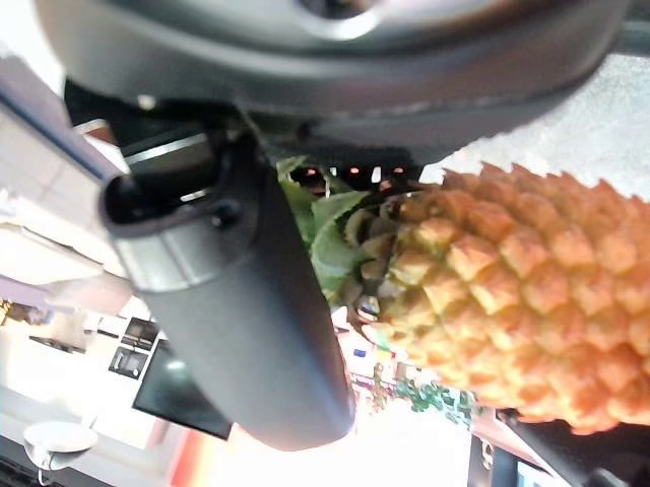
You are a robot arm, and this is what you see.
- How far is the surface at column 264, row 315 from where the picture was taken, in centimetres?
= 6
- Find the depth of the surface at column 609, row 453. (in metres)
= 0.16
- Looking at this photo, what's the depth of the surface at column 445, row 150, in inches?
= 3
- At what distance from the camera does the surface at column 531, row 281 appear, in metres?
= 0.12
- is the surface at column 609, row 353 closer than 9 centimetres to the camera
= nope
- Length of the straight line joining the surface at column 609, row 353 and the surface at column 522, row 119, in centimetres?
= 12
